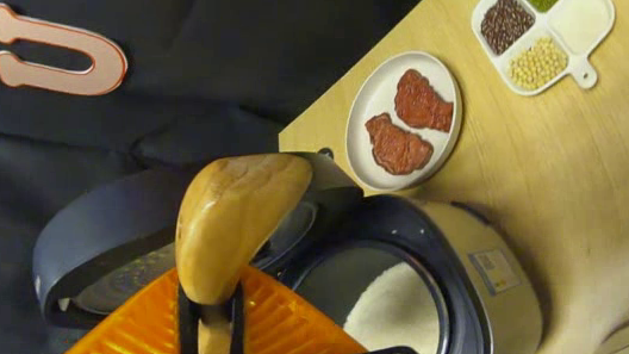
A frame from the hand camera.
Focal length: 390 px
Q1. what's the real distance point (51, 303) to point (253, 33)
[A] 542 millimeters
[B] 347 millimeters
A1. A

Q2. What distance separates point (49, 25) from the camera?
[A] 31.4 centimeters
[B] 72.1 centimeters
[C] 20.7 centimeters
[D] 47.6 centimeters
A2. D

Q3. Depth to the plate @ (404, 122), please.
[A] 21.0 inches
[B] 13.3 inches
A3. A

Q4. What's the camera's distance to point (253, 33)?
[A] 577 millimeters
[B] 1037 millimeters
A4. A

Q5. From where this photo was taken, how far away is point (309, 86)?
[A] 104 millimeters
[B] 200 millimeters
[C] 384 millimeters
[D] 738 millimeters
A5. D

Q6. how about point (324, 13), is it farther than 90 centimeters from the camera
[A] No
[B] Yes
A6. A

